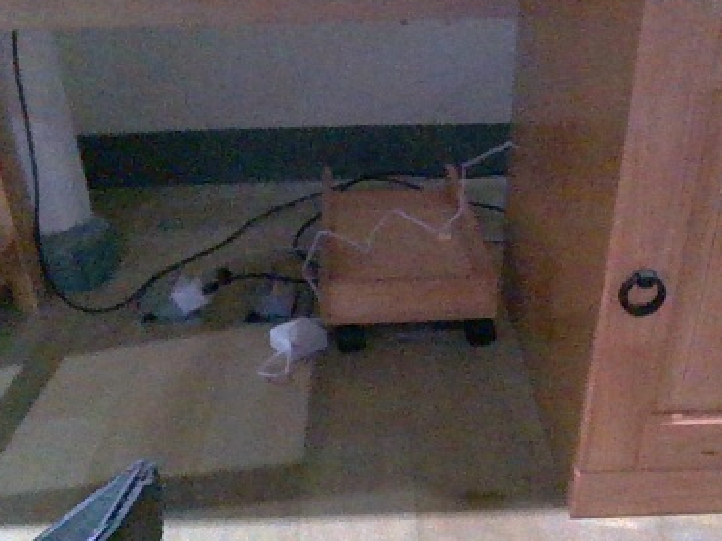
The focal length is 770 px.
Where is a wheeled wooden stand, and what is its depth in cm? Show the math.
Position in the image: (414, 276)
Edge pixels: (322, 263), (488, 254)
Apparent span = √((488 − 322)² + (263 − 254)²) = 166 px
Physical span ≈ 25.6 cm
Distance = focal length × physical span ÷ apparent span = 770 × 25.6 ÷ 166 = 118.7 cm
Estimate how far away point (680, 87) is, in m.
0.603
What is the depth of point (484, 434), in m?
0.949
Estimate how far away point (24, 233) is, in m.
1.167
